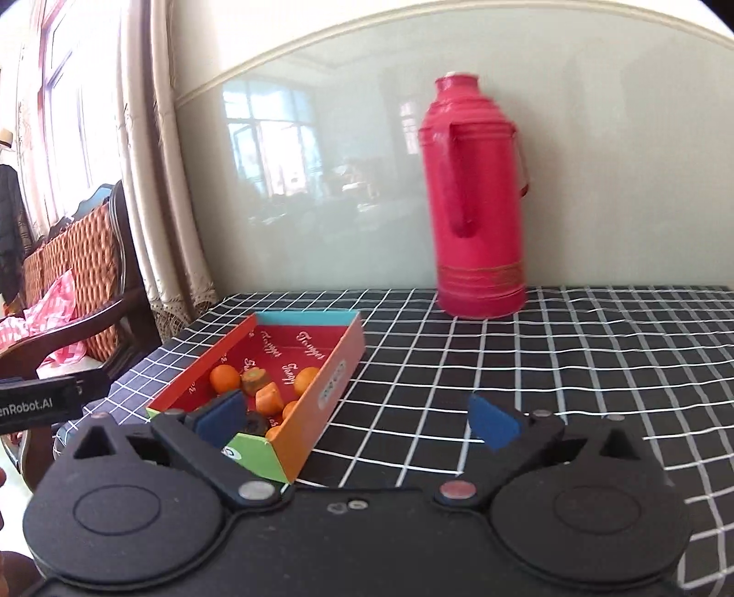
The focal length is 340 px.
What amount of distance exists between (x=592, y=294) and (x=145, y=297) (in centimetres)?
99.1

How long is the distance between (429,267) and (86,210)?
3.696ft

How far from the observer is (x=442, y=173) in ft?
1.27

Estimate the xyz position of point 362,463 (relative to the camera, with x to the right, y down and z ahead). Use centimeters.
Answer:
(0.4, 13.0, 27.4)

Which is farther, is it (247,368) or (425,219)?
(425,219)

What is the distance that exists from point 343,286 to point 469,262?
0.31 m

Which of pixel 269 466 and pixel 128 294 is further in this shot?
pixel 128 294

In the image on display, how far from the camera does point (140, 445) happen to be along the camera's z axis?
72 mm

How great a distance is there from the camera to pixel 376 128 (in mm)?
554

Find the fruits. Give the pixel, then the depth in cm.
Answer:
(257, 395), 34.2 cm

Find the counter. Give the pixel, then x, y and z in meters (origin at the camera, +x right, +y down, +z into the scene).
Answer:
(551, 368), at (0.217, 0.063, 0.337)

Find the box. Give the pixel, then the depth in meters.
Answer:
[337,368], 0.356 meters

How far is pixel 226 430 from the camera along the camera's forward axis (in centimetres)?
10.7

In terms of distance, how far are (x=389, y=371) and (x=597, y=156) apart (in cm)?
49.1

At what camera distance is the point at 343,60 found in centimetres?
51.6

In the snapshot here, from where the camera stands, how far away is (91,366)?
780mm

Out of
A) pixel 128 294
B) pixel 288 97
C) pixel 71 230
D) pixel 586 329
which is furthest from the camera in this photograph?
pixel 71 230

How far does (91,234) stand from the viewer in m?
0.80

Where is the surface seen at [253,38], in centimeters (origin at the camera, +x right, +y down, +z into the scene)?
(-22.9, -60.0, 54.6)

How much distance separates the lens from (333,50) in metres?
0.51
